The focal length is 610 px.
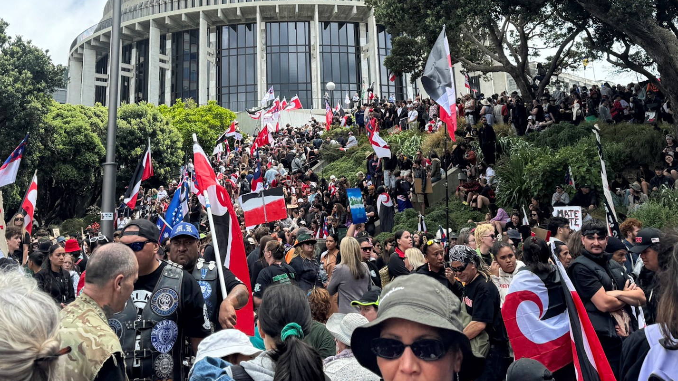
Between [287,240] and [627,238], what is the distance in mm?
6441

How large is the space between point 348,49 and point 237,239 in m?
64.5

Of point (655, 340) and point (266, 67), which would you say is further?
point (266, 67)

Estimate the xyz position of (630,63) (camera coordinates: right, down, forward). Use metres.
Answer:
(8.90, -3.90, 18.98)

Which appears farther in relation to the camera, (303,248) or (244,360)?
(303,248)

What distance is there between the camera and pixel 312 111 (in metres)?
61.6

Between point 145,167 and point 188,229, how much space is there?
8109mm

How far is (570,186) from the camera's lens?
15.6 metres

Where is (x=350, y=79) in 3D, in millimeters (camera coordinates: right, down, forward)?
(1244, -12607, 68882)

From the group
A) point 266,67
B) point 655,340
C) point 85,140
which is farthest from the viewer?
point 266,67

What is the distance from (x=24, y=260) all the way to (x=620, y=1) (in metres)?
14.2

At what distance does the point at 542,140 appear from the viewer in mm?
18504

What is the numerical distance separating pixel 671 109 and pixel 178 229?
15.4 meters

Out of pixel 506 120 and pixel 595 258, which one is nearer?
pixel 595 258

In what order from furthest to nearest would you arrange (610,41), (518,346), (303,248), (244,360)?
(610,41) > (303,248) > (518,346) > (244,360)

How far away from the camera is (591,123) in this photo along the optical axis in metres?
18.1

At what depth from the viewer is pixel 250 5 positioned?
64308 millimetres

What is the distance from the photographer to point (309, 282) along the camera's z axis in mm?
7371

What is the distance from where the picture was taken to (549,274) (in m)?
4.88

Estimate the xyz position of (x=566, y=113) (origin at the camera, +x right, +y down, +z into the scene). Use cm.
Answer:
(705, -240, 1915)

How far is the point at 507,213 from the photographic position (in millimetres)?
16641

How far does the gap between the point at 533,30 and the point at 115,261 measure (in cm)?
2355

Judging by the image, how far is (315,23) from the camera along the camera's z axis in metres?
65.0
